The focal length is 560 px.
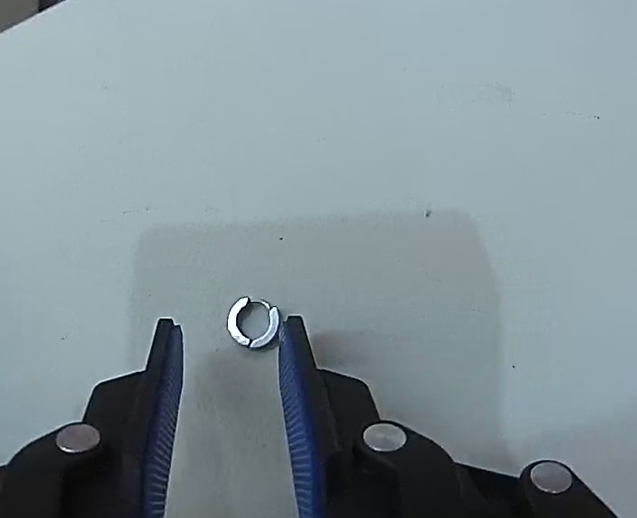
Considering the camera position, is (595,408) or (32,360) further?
(32,360)

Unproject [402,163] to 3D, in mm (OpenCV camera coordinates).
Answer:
(22, -25, 143)

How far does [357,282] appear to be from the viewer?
139mm

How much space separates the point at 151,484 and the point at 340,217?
3.40 inches

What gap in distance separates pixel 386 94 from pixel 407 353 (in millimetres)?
70

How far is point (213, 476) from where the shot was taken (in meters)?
0.134

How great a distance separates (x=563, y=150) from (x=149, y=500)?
0.125 metres

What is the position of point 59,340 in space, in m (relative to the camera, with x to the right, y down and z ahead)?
(-0.076, 0.026, 0.151)

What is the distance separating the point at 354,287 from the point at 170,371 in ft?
0.174

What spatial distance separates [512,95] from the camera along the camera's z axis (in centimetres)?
14.1

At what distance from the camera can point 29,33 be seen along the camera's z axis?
7.30 inches

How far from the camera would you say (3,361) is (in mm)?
153

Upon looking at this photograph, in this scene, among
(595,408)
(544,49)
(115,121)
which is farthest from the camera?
(115,121)

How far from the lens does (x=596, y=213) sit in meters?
0.129

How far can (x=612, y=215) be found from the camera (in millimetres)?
128

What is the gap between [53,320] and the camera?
153 mm

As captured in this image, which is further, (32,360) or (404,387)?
(32,360)
